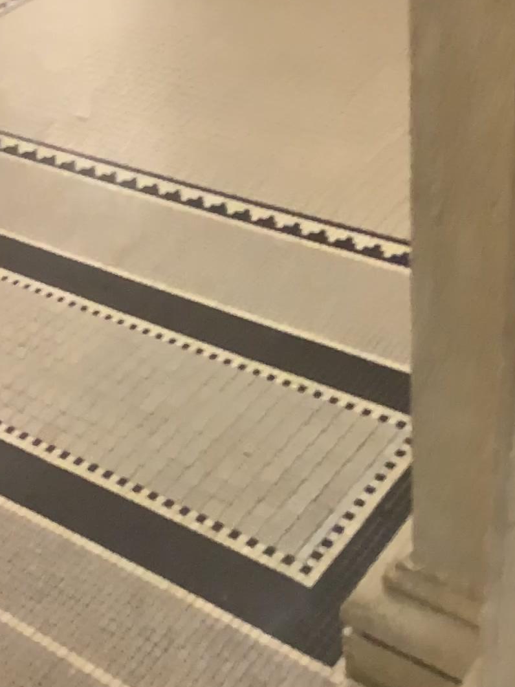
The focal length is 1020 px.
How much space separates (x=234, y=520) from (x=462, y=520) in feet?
2.09

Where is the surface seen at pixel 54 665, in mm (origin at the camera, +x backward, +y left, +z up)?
(-1672, 340, -540)

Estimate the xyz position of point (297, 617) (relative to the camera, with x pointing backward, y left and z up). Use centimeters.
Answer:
(-170, -7, -46)

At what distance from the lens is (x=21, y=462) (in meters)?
2.08

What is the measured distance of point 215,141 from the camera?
311cm

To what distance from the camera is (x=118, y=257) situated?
8.77ft

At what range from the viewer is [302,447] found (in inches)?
79.3

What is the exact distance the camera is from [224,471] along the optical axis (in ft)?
6.54

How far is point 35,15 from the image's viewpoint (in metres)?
4.20

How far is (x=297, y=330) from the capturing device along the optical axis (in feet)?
7.63

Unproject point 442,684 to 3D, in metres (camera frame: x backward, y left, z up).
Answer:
(-1.46, -0.27, -0.50)

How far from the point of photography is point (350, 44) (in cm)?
359

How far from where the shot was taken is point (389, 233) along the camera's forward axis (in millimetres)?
2608

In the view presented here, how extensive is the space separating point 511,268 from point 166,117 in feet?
8.45

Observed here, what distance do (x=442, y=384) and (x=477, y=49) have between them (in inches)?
16.4
